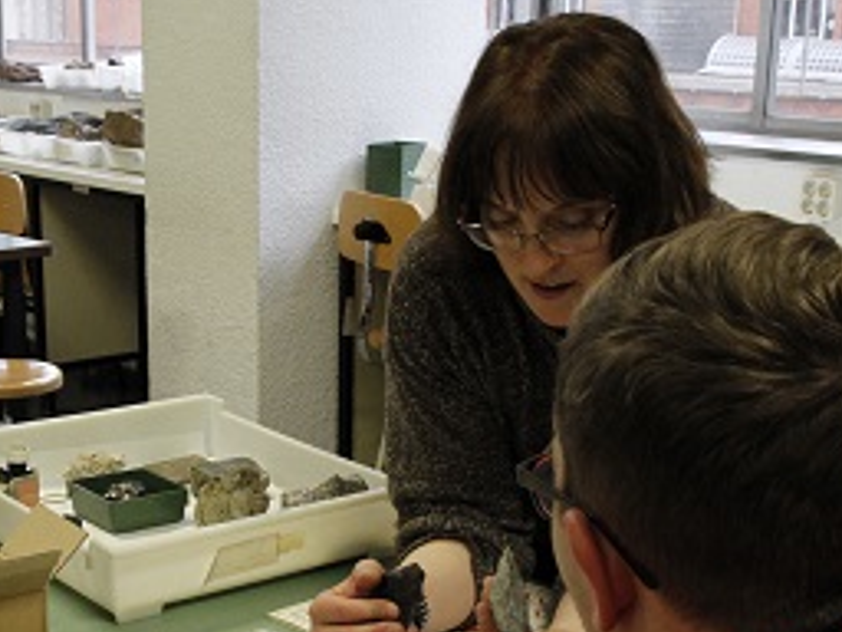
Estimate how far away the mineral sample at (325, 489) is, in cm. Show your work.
Edges: (281, 498), (367, 481)
True size ~ 10.9 cm
Size in pixels = sqrt((367 - 281)**2 + (498 - 481)**2) = 88 px
Focal length ~ 1450 px
Distance = focal length * true size / size in pixels = 1450 * 10.9 / 88 = 179.6 cm
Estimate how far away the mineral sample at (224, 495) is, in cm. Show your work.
Edges: (190, 491), (269, 491)
True size ~ 9.4 cm
Size in pixels = 269 - 190 = 79 px
Distance = focal length * true size / size in pixels = 1450 * 9.4 / 79 = 172.5 cm
